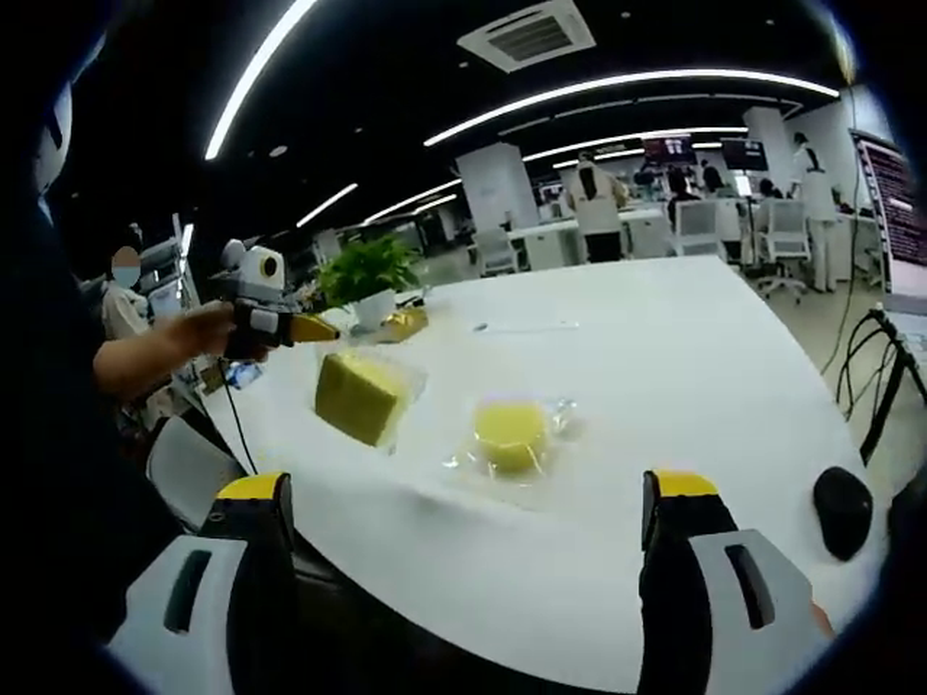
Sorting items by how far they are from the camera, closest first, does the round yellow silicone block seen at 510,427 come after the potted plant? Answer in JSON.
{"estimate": "no"}
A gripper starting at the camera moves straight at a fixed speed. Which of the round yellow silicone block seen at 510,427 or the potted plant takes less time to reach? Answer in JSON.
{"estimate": "the round yellow silicone block"}
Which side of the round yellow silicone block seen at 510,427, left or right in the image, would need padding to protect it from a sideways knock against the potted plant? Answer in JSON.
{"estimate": "left"}
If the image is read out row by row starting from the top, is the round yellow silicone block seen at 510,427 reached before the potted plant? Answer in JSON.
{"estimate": "no"}
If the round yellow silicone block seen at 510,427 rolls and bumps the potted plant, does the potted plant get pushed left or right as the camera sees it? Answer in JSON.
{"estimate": "left"}
